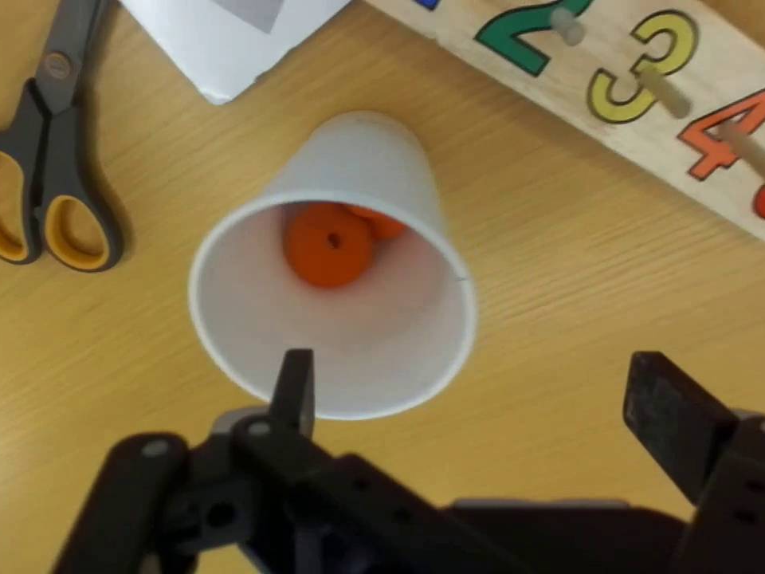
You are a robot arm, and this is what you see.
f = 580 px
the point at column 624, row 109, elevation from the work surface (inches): 0.8
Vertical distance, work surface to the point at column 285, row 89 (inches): 0.0
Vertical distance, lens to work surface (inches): 9.7
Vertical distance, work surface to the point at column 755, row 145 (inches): 0.8
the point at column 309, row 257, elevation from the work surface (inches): 1.5
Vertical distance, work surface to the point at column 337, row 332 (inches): 2.9
